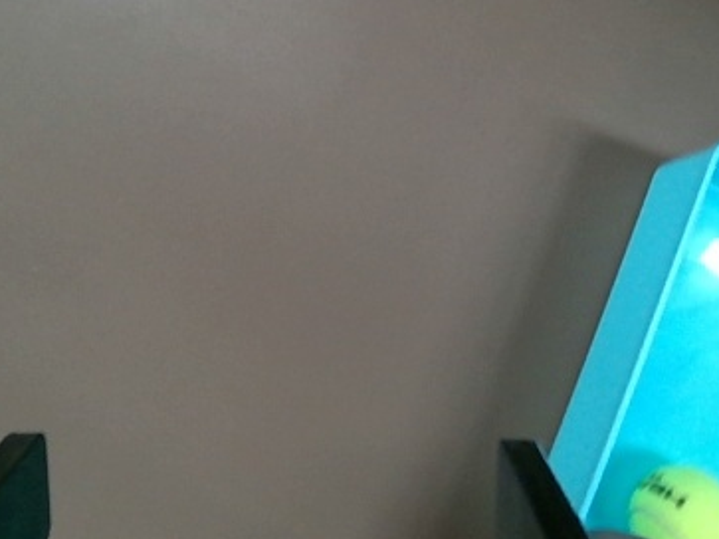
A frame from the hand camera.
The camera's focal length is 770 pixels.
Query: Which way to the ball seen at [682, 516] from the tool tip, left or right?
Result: Right
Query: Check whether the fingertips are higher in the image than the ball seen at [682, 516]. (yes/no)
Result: Yes
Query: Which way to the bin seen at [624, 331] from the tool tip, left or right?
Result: Right
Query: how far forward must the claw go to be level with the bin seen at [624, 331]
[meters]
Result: 0.290 m
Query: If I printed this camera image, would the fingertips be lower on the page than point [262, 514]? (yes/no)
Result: No
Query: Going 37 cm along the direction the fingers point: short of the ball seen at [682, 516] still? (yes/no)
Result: No
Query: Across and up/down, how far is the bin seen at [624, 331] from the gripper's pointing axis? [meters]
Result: Right: 0.192 m; down: 0.068 m
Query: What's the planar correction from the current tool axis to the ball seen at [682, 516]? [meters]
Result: Right: 0.227 m; down: 0.179 m
